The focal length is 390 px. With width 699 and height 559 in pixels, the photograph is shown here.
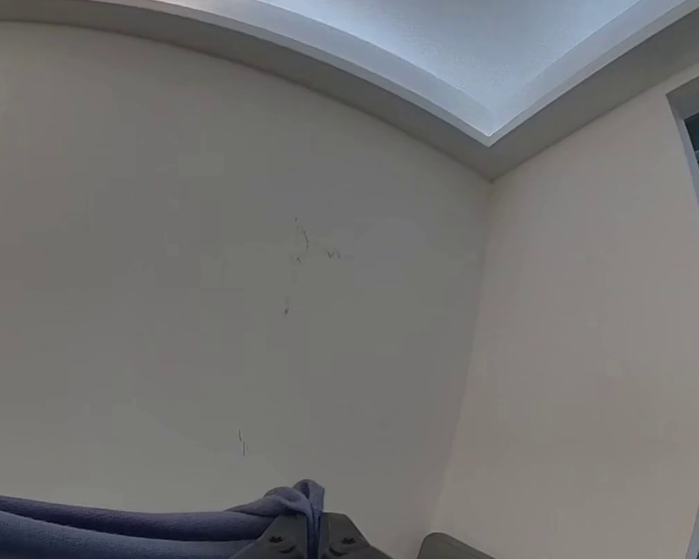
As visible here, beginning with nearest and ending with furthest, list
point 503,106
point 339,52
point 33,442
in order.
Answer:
point 33,442
point 339,52
point 503,106

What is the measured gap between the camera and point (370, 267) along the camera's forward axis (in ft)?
4.152

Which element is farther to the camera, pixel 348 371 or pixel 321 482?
pixel 348 371

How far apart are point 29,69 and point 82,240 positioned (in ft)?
2.539

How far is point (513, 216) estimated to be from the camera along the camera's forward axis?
141.2cm

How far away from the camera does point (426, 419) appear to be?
120.7cm

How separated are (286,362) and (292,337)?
0.076 metres

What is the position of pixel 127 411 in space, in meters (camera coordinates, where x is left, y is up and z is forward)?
(0.576, -0.324, 0.862)

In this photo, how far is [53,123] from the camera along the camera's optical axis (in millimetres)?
967

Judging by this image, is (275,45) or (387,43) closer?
(275,45)

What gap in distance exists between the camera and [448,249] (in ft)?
4.669

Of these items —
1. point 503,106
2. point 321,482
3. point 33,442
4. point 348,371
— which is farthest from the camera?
point 503,106

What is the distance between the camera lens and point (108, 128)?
3.404 ft

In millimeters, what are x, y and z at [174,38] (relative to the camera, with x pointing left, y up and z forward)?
(596, 911, 1187)

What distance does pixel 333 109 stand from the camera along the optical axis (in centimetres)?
139.1

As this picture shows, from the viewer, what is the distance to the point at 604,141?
1081 millimetres

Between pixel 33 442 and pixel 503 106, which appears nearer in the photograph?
pixel 33 442

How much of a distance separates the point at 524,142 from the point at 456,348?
0.815m

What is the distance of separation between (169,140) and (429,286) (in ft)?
3.207

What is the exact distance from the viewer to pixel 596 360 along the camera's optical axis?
870mm

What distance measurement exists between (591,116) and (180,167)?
133.6 centimetres

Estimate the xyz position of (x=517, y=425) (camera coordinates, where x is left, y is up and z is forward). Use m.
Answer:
(-0.495, -0.399, 1.017)

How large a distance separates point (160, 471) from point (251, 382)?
1.157 ft
